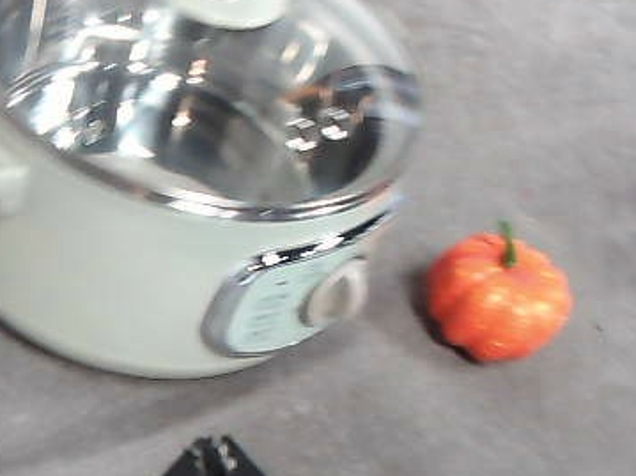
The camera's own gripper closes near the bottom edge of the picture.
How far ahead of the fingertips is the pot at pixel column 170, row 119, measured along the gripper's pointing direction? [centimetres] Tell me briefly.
Still 39.7 centimetres.

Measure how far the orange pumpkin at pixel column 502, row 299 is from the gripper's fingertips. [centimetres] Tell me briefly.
38.1 centimetres.

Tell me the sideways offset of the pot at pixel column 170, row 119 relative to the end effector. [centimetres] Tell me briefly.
Roughly 2.7 centimetres left.

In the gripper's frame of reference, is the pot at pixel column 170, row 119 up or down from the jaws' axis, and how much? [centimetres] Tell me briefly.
Should be 0.3 centimetres up.

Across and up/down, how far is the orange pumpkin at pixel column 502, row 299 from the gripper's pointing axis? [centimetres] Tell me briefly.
You'd move 16.9 centimetres right and 9.3 centimetres down.

